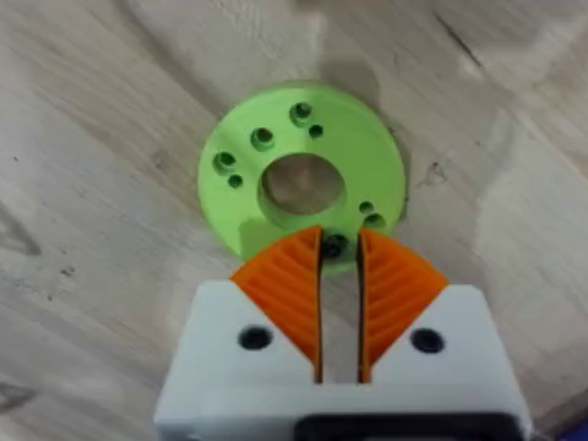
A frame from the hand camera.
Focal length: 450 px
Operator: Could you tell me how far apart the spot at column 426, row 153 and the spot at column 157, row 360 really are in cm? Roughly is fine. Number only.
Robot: 19
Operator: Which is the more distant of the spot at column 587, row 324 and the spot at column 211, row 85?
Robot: spot at column 587, row 324
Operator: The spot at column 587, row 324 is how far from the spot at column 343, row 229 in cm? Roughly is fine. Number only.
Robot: 15
